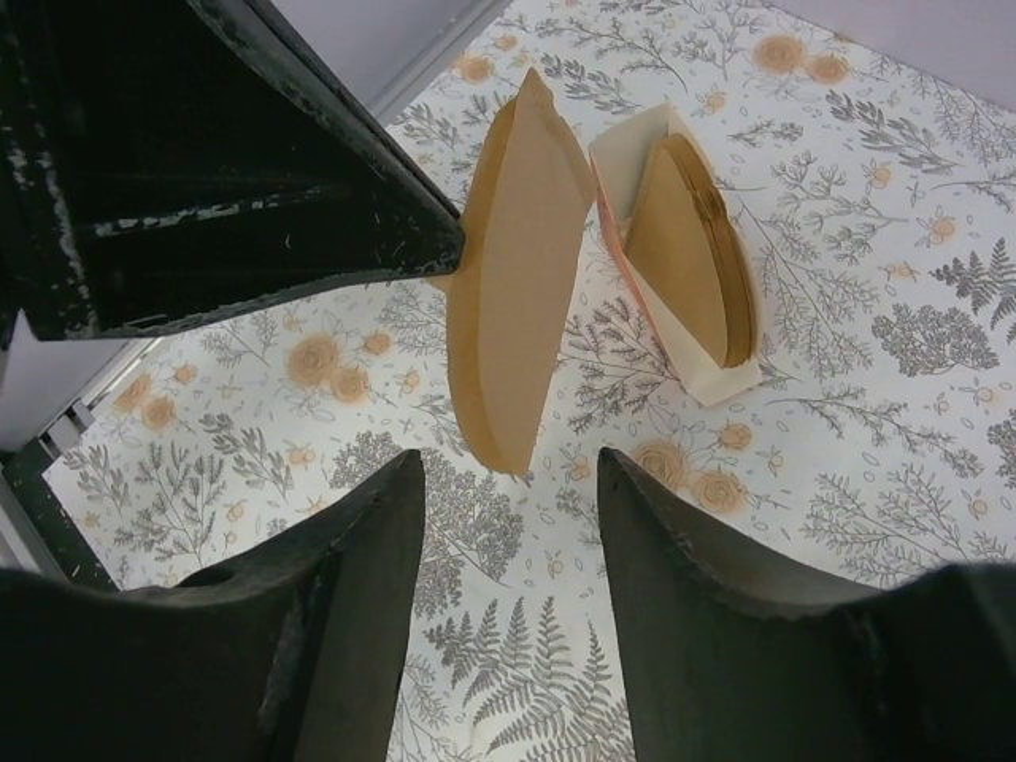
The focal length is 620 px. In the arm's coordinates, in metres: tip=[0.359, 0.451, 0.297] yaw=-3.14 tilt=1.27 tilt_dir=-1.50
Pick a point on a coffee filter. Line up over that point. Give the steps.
Coffee filter: pixel (505, 302)
Where the gripper would land: (604, 578)
Offset right in the image ≈ 0.000 m
Offset up in the image ≈ 0.046 m
Image right, in the arm's axes = (cos(yaw), sin(yaw)) = (cos(-3.14), sin(-3.14)) = (-1.000, -0.002)
Image up, in the arm's axes = (-sin(yaw), cos(yaw)) = (0.002, -1.000)
Move = offset right × image right + offset up × image up = 0.000 × (-1.000, -0.002) + 0.046 × (0.002, -1.000) = (0.000, -0.046) m
Goal = tip + move = (0.359, 0.451) + (0.000, -0.046) = (0.359, 0.405) m
Distance to move = √(0.000² + (-0.046)²) = 0.046 m
Lined up already (within 0.02 m)? 0.046 ≥ 0.02, so no
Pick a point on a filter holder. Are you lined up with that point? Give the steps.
Filter holder: pixel (699, 262)
Where the gripper would land: (604, 578)
Offset right in the image ≈ 0.075 m
Offset up in the image ≈ 0.176 m
Image right, in the arm's axes = (cos(yaw), sin(yaw)) = (cos(-3.14), sin(-3.14)) = (-1.000, -0.002)
Image up, in the arm's axes = (-sin(yaw), cos(yaw)) = (0.002, -1.000)
Move = offset right × image right + offset up × image up = 0.075 × (-1.000, -0.002) + 0.176 × (0.002, -1.000) = (-0.075, -0.176) m
Goal = tip + move = (0.359, 0.451) + (-0.075, -0.176) = (0.284, 0.275) m
Distance to move = √((-0.075)² + (-0.176)²) = 0.191 m
Lined up (within 0.02 m)? 0.191 ≥ 0.02, so no
